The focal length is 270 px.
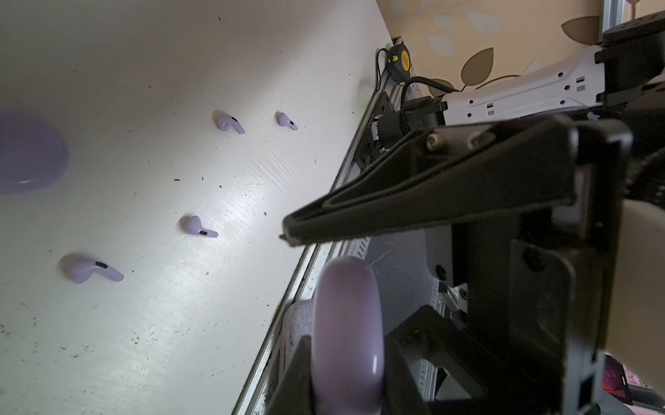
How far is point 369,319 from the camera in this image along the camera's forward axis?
0.08 meters

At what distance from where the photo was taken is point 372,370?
7.1cm

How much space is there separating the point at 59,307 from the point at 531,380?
28.0cm

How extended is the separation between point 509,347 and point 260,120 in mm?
316

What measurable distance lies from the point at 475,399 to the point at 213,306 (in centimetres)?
25.1

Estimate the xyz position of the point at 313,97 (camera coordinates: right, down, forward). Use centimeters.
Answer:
(-2.7, -15.8, 40.8)

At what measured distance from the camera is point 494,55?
626 millimetres

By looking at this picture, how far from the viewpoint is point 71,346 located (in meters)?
0.20

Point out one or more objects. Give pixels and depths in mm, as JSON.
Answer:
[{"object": "round lavender charging case", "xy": [347, 292], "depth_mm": 79}, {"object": "tape measure", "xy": [401, 58], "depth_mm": 599}]

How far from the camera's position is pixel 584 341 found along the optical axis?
0.09 metres

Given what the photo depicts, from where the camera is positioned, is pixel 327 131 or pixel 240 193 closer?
pixel 240 193

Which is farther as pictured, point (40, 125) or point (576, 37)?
point (576, 37)

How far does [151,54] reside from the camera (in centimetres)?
24.7

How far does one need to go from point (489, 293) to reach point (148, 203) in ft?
0.86

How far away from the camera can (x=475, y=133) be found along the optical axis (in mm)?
93

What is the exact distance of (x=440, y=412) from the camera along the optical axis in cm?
9.1

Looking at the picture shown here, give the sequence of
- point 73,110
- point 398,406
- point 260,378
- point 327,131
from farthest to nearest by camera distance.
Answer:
point 327,131 > point 260,378 > point 73,110 > point 398,406

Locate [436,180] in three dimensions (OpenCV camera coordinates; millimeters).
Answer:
(30, -7, 74)
